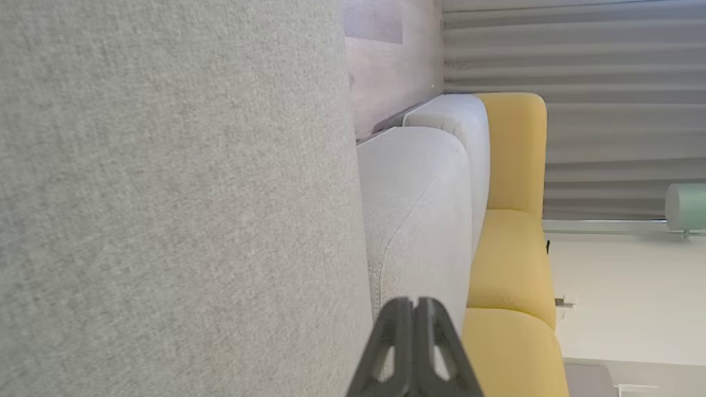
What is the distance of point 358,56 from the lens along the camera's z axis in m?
1.636

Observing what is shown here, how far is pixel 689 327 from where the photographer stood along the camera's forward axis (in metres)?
2.003

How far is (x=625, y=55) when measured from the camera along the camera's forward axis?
10.569 ft

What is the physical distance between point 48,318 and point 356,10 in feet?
5.236

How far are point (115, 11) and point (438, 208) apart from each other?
2.863 feet

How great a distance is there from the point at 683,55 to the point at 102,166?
12.343 feet

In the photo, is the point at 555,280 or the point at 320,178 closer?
the point at 320,178

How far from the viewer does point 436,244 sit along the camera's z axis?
908mm

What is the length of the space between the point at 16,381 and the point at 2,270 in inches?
0.99

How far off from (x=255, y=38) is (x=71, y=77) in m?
0.102

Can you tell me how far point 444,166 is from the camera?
1.191 metres

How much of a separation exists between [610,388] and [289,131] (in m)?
1.876

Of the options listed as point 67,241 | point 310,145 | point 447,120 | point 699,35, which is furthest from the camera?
point 699,35

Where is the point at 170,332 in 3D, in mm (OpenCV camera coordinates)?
(-57, 42, 164)

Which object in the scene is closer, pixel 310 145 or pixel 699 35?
pixel 310 145

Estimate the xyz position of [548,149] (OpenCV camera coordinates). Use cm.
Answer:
(132.7, -33.4, 347.5)

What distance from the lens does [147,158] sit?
16.0 centimetres

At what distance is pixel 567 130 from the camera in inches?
134.37

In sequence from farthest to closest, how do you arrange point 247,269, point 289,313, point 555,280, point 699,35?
point 699,35 > point 555,280 > point 289,313 > point 247,269

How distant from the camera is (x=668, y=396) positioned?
179.3 centimetres

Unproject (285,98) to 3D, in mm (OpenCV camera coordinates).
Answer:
(-30, -45, 251)

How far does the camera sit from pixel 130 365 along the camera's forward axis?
5.80 inches

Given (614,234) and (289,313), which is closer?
(289,313)
